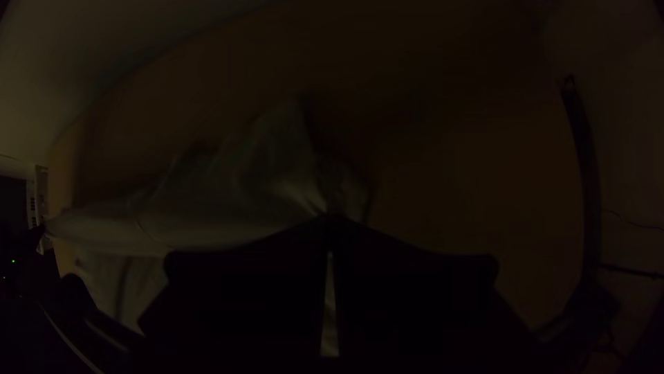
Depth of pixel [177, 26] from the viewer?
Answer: It's about 25.8 cm away.
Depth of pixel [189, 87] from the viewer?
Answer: It's about 24.5 cm away.
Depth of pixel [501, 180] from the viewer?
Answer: It's about 18.6 cm away.
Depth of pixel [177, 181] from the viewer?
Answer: It's about 19.2 cm away.
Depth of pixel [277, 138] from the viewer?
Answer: It's about 18.3 cm away.
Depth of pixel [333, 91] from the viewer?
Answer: It's about 21.9 cm away.
